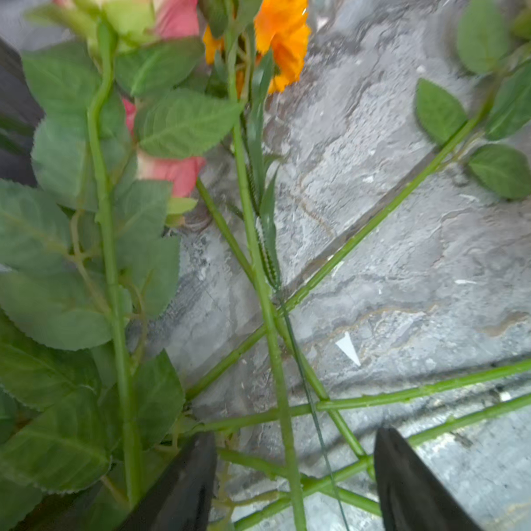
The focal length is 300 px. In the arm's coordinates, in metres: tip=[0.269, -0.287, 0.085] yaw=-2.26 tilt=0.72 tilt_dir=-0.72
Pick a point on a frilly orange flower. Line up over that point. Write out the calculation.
Frilly orange flower: at (282, 32)
Going straight down, the gripper lands at: (292, 413)
Gap right in the image ~ -0.005 m
Gap up in the image ~ 0.195 m
Image right, in the arm's axes = (cos(yaw), sin(yaw)) = (cos(-2.26), sin(-2.26)) = (-0.636, -0.772)
Image up, in the arm's axes = (-sin(yaw), cos(yaw)) = (0.772, -0.636)
Move = gap right * image right + gap up * image up = -0.005 * (-0.636, -0.772) + 0.195 * (0.772, -0.636) = (0.154, -0.120) m
New position = tip + move = (0.269, -0.287) + (0.154, -0.120) = (0.423, -0.407) m
Distance to move = sqrt(0.154**2 + (-0.120)**2) = 0.195 m
Lined up to begin with (within 0.02 m)? 0.195 >= 0.02, so no
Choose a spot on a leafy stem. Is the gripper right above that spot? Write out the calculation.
Leafy stem: at (132, 447)
Going straight down, the gripper lands at: (292, 413)
Gap right in the image ~ -0.069 m
Gap up in the image ~ -0.011 m
Image right, in the arm's axes = (cos(yaw), sin(yaw)) = (cos(-2.26), sin(-2.26)) = (-0.636, -0.772)
Image up, in the arm's axes = (-sin(yaw), cos(yaw)) = (0.772, -0.636)
Move = gap right * image right + gap up * image up = -0.069 * (-0.636, -0.772) + (-0.011) * (0.772, -0.636) = (0.035, 0.060) m
New position = tip + move = (0.269, -0.287) + (0.035, 0.060) = (0.304, -0.227) m
Distance to move = sqrt(0.035**2 + 0.060**2) = 0.069 m
Lined up (within 0.02 m)? 0.069 >= 0.02, so no
